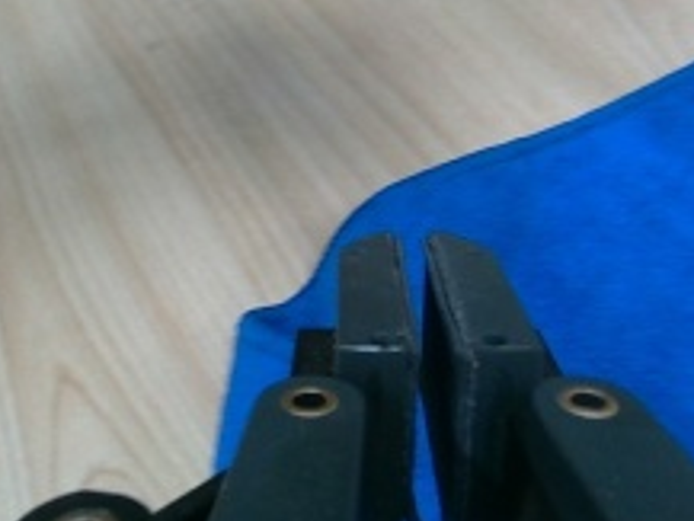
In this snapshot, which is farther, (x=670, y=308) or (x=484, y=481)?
(x=670, y=308)

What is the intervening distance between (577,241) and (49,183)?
166 millimetres

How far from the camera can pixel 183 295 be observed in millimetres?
198

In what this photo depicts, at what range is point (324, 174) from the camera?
0.717ft

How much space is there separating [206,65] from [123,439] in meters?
0.139

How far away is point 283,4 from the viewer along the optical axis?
0.268 meters

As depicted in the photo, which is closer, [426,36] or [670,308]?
[670,308]

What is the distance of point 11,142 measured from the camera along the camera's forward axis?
0.238 m

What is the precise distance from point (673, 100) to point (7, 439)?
8.65 inches

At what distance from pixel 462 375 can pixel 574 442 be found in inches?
0.61

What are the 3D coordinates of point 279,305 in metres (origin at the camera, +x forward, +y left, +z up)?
(0.192, 0.018, -0.012)

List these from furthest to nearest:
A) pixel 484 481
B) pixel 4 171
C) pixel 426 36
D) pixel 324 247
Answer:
pixel 426 36 → pixel 4 171 → pixel 324 247 → pixel 484 481

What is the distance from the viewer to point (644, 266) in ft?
0.623

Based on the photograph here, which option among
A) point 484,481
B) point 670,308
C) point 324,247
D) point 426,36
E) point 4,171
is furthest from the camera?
point 426,36

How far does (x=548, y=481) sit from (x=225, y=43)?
229 millimetres

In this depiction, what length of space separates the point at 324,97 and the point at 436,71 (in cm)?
4.0

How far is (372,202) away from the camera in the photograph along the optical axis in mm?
209

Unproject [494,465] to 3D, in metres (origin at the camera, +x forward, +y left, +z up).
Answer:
(0.076, -0.016, -0.022)

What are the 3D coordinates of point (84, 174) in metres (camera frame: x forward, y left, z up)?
(0.227, 0.086, 0.028)

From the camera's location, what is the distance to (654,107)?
8.75 inches

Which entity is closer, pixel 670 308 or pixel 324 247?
pixel 670 308

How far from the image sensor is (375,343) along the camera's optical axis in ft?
0.254

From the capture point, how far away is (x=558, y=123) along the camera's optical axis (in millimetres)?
223
